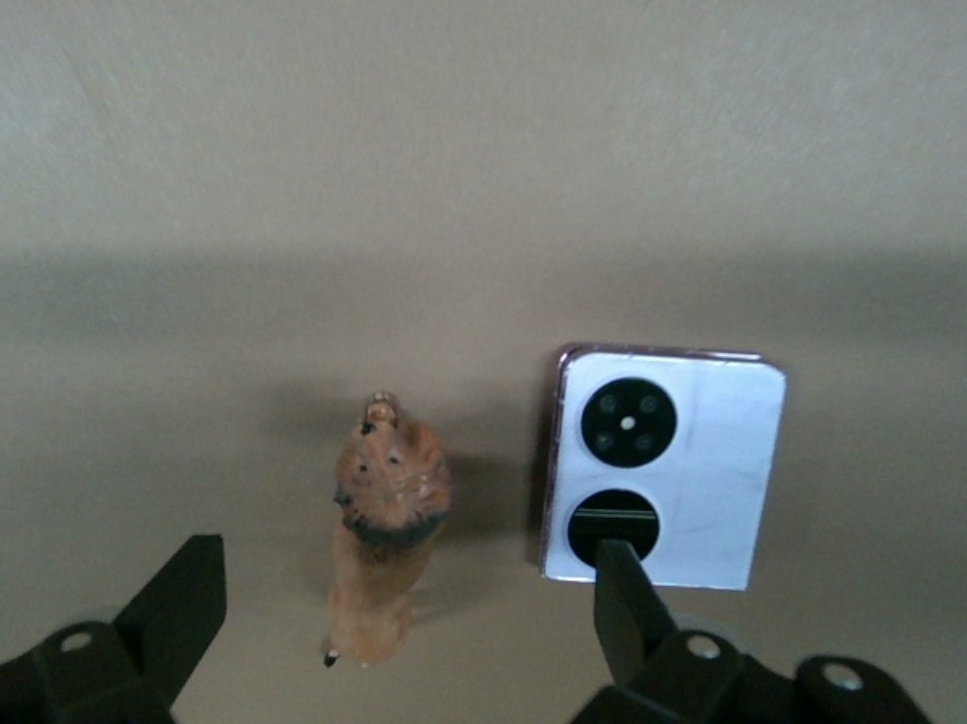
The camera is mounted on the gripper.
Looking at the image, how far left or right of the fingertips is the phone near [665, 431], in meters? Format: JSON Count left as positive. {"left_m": -0.081}
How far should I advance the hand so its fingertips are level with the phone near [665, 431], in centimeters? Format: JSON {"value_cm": 4.6}
